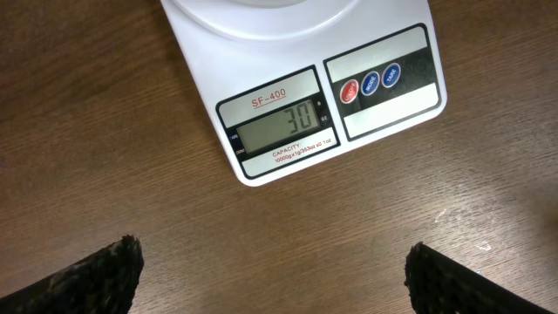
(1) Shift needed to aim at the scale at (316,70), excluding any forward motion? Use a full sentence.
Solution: To aim the arm at the scale, jog it 1.0 in right and 1.7 in up.
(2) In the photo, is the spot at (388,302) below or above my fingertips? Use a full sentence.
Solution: The spot at (388,302) appears below the fingertips in the photo.
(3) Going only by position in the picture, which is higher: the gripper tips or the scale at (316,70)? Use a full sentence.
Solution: In the picture, the scale at (316,70) appears higher than the gripper tips.
